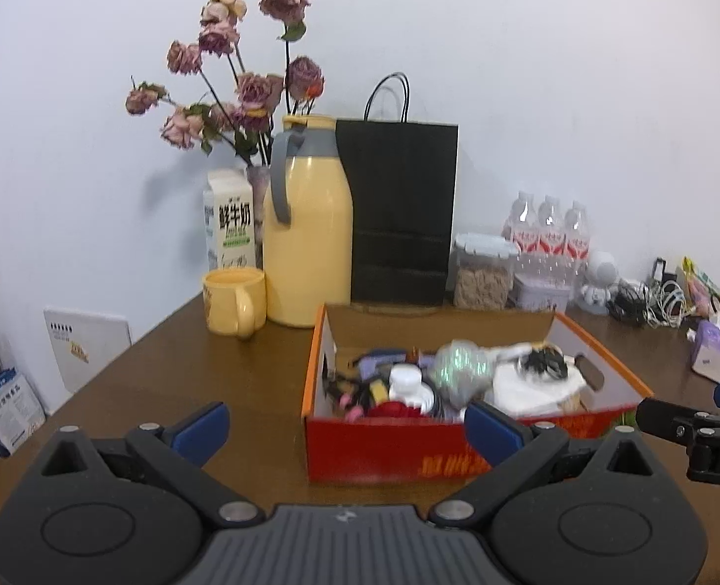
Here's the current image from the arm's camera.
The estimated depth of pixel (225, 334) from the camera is 51.0 cm.
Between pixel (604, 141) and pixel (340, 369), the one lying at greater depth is pixel (604, 141).
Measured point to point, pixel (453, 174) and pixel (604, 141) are 40.2 cm apart.
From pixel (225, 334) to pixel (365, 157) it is 37.3 cm.
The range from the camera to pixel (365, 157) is 61.4 cm.
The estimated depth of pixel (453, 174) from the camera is 58.9 cm.
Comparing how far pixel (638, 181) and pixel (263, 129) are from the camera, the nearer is pixel (263, 129).
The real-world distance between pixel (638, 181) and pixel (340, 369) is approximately 78.0 cm.
